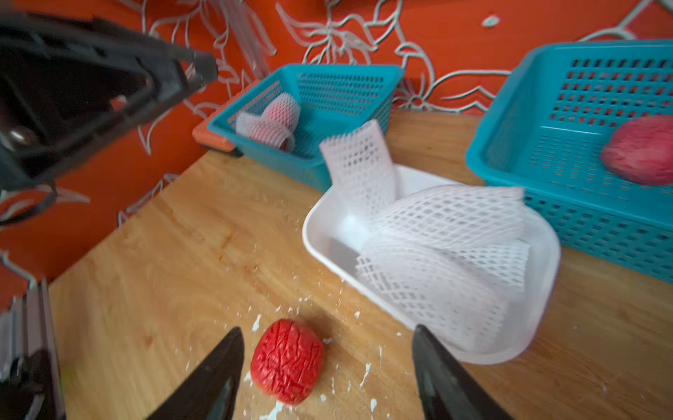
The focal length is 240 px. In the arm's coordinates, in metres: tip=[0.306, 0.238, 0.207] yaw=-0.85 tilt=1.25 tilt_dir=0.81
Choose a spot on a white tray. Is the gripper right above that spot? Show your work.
White tray: at (335, 237)
Going straight down, the gripper lands at: (384, 404)
Error right in the picture ≈ -0.042 m
Error up in the picture ≈ 0.185 m
Picture right, in the arm's axes = (cos(yaw), sin(yaw)) = (cos(-0.85), sin(-0.85)) = (0.660, -0.751)
Picture up, in the arm's axes = (-sin(yaw), cos(yaw)) = (0.751, 0.660)
Move = error right × picture right + error up × picture up = -0.042 × (0.660, -0.751) + 0.185 × (0.751, 0.660) = (0.111, 0.154) m
New position = tip + move = (0.306, 0.238) + (0.111, 0.154) = (0.417, 0.392) m
Distance to move = √(0.111² + 0.154²) = 0.190 m
Lined up (within 0.02 m)? 0.190 ≥ 0.02, so no
